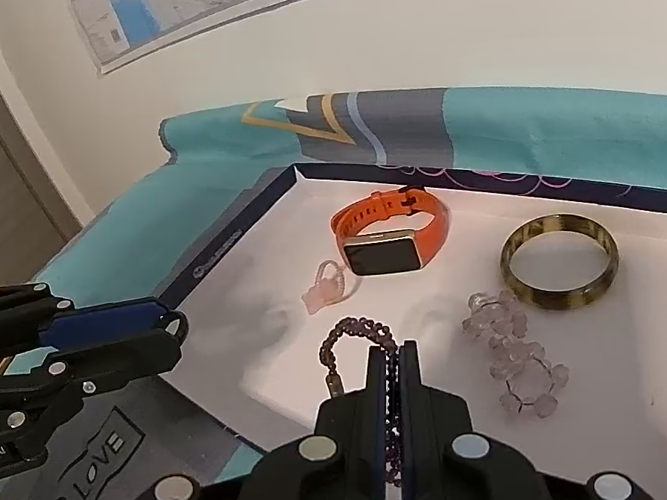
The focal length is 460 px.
Query: Can I get the width of the orange watch?
(1) 6.5 centimeters
(2) 9.2 centimeters
(3) 13.0 centimeters
Result: (1) 6.5 centimeters
